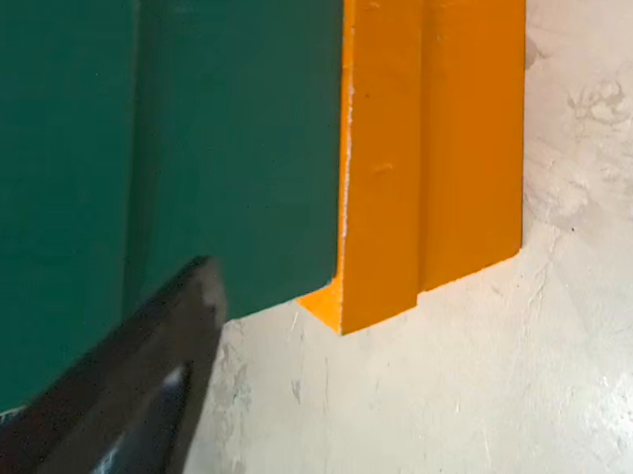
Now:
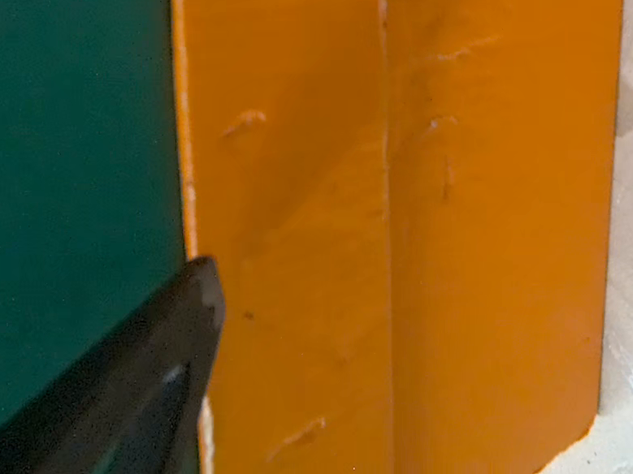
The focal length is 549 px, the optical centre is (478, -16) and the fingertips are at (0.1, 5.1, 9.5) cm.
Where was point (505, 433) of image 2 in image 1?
[470, 227]
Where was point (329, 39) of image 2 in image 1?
out of view
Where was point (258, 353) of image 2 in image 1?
[369, 116]
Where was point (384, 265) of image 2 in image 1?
[420, 95]
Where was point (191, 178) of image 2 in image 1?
[353, 24]
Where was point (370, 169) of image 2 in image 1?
[413, 44]
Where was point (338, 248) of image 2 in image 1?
[400, 78]
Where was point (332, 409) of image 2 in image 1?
[395, 162]
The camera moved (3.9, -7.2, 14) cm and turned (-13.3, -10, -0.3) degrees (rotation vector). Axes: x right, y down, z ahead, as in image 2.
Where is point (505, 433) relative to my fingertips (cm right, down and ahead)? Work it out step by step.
Same point in image 1: (470, 227)
Lens distortion: small
Corrected for the turn = (470, 227) rotated by (13.3, 10, 0.3) degrees = (563, 88)
Disparity in y = 88 − 433 = -345 px
Pixels from centre = 88 − (-16) = 104 px
Depth = (focal length × move down − pixels from centre × move ahead) / disparity = (549 × (-7.2) − 104 × 14) / (-345) = (-3952.8 − 1456) / (-345) = -5408.8 / (-345) = 15.7 cm
Right of the camera ≈ 0.8 cm
Down from the camera ≈ 12.0 cm
From the fingertips = (right, down, depth) − fingertips = (0.8, 12.0, 15.7) − (0.1, 5.1, 9.5) = (0.7, 6.9, 6.2) cm
Between the fingers? no
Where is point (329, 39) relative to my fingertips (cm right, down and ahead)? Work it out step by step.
Same point in image 1: out of view, so can't triangulate
Depth ≈ 11.0 cm
Right of the camera = (x − centre x) × depth / focal length = (329 − 478) × 11.0 / 549 = -3.0 cm
Down from the camera = (y − centre y) × depth / focal length = (39 − (-16)) × 11.0 / 549 = 1.1 cm
From the fingertips = (right, down, depth) − fingertips = (-3.0, 1.1, 11.0) − (0.1, 5.1, 9.5) = (-3.1, -4.0, 1.5) cm
Between the fingers? no
